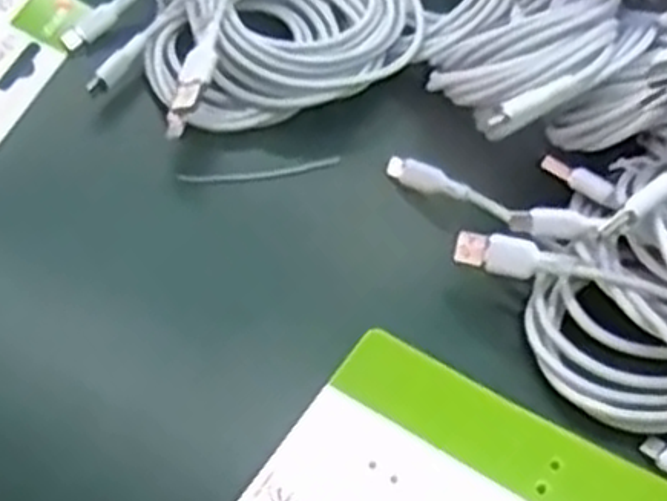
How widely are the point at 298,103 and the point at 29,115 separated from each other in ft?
0.385

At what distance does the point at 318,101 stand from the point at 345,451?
0.545 feet

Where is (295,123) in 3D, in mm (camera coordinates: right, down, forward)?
(-17, -55, 465)

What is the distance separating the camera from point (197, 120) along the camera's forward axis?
447mm

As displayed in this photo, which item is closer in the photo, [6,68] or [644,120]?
[644,120]

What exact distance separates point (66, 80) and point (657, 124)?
252 mm

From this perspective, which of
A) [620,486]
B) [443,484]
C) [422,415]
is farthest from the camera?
[620,486]

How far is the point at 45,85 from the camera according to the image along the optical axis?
475 millimetres

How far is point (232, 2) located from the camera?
462 mm

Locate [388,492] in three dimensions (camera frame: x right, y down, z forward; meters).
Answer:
(0.019, 0.084, 0.362)

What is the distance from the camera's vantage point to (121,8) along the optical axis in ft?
1.604

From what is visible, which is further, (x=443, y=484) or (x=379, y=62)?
(x=379, y=62)

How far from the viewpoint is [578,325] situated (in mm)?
402

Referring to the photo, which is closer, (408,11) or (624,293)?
(624,293)

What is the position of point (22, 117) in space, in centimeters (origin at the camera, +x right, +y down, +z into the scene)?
(-13.6, -5.8, 46.5)

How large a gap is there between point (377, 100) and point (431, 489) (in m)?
0.181

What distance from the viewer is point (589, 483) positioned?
1.470 feet

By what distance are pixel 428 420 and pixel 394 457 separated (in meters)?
0.037

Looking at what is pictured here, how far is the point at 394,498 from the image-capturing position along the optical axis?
0.361 m

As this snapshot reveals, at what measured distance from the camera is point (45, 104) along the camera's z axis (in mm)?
470

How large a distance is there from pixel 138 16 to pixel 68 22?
3.3 cm

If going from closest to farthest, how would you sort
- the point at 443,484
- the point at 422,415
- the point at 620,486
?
the point at 443,484 → the point at 422,415 → the point at 620,486

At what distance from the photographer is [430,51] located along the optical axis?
0.463 meters
